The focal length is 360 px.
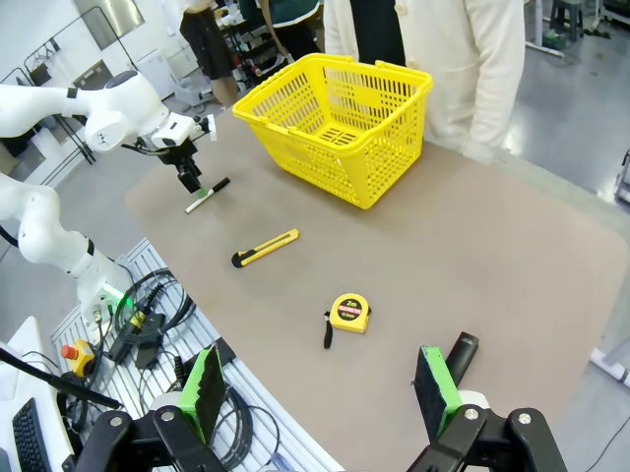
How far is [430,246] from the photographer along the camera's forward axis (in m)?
0.598

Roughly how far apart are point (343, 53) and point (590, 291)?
0.784 meters

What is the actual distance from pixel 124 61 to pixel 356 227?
14.648ft

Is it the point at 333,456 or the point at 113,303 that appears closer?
the point at 333,456

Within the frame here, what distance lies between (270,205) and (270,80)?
0.941ft

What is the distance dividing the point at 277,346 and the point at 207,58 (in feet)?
7.950

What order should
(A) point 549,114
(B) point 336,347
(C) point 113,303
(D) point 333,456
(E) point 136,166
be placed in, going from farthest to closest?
(E) point 136,166, (A) point 549,114, (C) point 113,303, (B) point 336,347, (D) point 333,456

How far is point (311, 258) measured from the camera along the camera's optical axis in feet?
2.157

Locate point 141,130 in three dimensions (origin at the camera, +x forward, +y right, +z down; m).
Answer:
(0.642, -0.353, -0.231)

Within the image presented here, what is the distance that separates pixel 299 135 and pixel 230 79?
7.563 feet

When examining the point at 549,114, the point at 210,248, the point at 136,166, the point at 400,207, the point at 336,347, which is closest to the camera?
the point at 336,347

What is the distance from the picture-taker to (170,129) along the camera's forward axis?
663 mm

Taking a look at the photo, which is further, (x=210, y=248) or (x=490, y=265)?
(x=210, y=248)

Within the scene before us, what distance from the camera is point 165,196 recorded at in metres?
0.930

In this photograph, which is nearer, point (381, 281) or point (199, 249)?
point (381, 281)

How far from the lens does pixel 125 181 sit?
2.987 metres

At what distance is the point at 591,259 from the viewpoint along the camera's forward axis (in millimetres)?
482

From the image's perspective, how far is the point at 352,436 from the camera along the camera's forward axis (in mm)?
450

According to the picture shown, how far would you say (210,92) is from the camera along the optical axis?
335.4 centimetres

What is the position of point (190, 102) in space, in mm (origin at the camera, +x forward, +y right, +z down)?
(3419, -1315, -1493)

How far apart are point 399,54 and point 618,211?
5.283 ft

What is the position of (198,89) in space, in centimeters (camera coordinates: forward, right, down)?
(342.2, -124.0, -163.9)

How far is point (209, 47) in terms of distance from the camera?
7.316 feet
